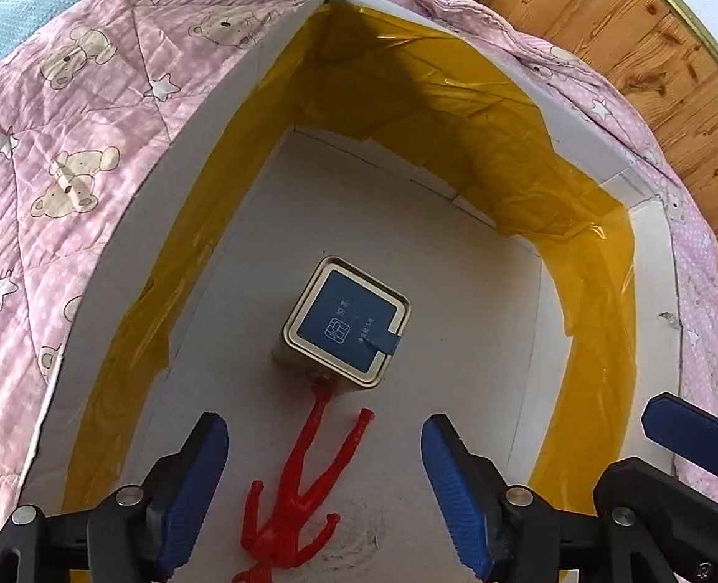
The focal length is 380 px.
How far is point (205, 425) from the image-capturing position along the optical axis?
10.1cm

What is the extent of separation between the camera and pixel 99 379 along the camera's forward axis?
9.5 cm

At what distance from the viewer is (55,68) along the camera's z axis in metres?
0.182

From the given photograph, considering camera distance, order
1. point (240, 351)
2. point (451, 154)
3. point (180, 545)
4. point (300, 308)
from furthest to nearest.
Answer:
1. point (451, 154)
2. point (240, 351)
3. point (300, 308)
4. point (180, 545)

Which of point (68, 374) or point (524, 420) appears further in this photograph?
point (524, 420)

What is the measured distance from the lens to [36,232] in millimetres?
173

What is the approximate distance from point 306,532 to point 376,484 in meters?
0.048

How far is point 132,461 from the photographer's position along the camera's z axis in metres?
0.147

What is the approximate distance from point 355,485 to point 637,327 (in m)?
0.180

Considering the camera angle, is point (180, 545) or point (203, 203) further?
point (203, 203)

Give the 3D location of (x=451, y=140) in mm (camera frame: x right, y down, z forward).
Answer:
(57, -92, 217)

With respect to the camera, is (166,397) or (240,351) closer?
(166,397)

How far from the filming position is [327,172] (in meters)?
0.242

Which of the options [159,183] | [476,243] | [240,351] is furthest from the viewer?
[476,243]

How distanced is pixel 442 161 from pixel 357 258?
8.7 centimetres

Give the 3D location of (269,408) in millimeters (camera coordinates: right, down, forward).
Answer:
(-46, 60, 186)

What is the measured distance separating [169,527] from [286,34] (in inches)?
6.73

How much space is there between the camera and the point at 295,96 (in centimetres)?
20.0

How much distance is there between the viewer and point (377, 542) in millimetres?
182

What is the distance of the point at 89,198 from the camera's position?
0.188 m

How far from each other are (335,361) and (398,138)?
0.492ft

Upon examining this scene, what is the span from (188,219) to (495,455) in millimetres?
221

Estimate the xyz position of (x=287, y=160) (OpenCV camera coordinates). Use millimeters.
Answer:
(-45, -86, 234)
